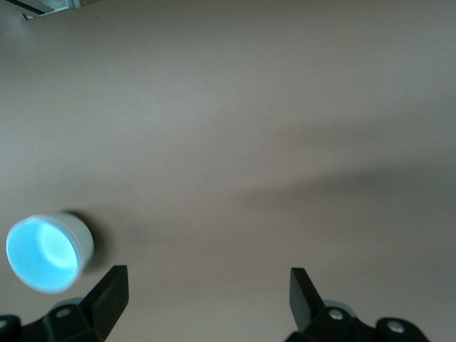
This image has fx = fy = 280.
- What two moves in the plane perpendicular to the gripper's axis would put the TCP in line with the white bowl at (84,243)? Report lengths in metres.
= left by 0.220, then down by 0.086
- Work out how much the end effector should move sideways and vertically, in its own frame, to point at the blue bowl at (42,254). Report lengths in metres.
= left by 0.300, then down by 0.112
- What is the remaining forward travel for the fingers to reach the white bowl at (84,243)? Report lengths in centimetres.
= 27.0
